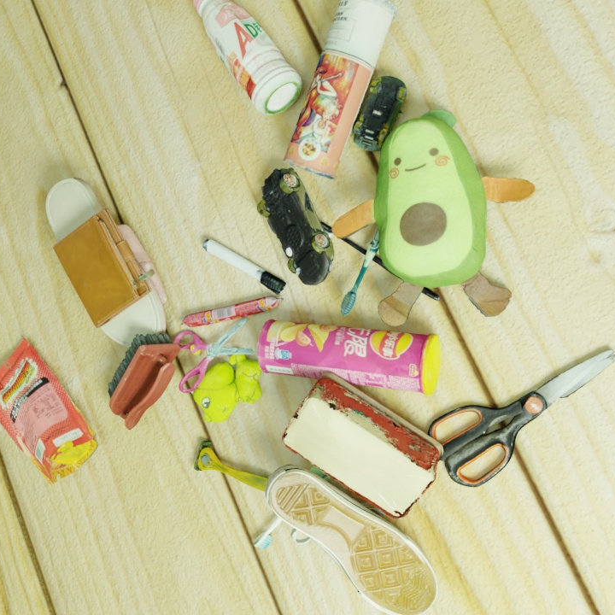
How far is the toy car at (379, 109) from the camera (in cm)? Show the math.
Opposite edges: (393, 76), (364, 150)
Physical size parallel to the image plane ≈ 9.5 cm
Apparent size = √((393 - 364)² + (150 - 76)²) = 79 px
Focal length ≈ 780 px
Depth = focal length × physical size / apparent size = 780 × 9.5 / 79 = 93.8 cm
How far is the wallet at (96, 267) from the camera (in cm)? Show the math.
Opposite edges: (76, 227), (128, 307)
Physical size parallel to the image plane ≈ 12.9 cm
Apparent size = √((128 - 76)² + (307 - 227)²) = 95 px
Depth = focal length × physical size / apparent size = 780 × 12.9 / 95 = 105.9 cm
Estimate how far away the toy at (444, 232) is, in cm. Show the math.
Opposite edges: (403, 121), (402, 324)
Physical size parallel to the image plane ≈ 23.1 cm
Apparent size = √((403 - 402)² + (324 - 121)²) = 203 px
Depth = focal length × physical size / apparent size = 780 × 23.1 / 203 = 88.8 cm
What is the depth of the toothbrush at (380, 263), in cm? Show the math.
Opposite edges: (321, 224), (438, 299)
Physical size parallel to the image plane ≈ 17.0 cm
Apparent size = √((438 - 321)² + (299 - 224)²) = 139 px
Depth = focal length × physical size / apparent size = 780 × 17.0 / 139 = 95.4 cm
